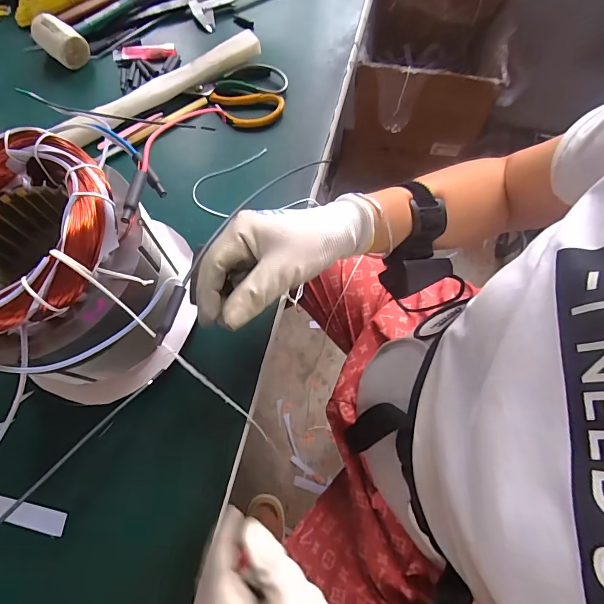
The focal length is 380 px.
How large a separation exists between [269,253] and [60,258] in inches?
5.25

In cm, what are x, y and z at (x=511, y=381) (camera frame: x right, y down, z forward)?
(12.1, 4.5, 24.6)

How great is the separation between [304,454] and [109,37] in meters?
1.012

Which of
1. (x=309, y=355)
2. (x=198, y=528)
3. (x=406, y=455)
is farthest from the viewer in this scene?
(x=309, y=355)

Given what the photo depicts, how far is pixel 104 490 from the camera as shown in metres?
0.322

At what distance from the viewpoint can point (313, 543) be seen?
0.533 meters

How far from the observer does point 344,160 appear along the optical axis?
3.843ft

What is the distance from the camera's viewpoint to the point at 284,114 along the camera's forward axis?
0.477m

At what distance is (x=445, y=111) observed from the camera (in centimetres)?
103.3

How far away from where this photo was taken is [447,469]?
0.979ft

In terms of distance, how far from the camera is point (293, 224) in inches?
10.96

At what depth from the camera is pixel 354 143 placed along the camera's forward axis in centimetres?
112.0

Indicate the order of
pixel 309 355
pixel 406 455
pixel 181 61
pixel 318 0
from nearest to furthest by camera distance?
1. pixel 406 455
2. pixel 181 61
3. pixel 318 0
4. pixel 309 355

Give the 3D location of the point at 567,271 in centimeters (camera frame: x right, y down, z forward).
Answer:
(14.8, -1.9, 23.5)

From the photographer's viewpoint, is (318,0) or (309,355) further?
(309,355)

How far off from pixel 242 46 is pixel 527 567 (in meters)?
0.572

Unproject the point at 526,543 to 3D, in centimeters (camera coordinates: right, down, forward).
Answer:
(11.3, 12.2, 22.5)

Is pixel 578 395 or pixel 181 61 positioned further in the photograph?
pixel 181 61

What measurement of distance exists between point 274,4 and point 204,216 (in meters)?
0.402

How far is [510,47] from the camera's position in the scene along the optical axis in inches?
38.48

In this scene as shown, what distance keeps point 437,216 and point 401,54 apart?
3.847ft

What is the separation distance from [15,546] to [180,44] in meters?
0.625

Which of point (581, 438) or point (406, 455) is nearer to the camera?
point (581, 438)
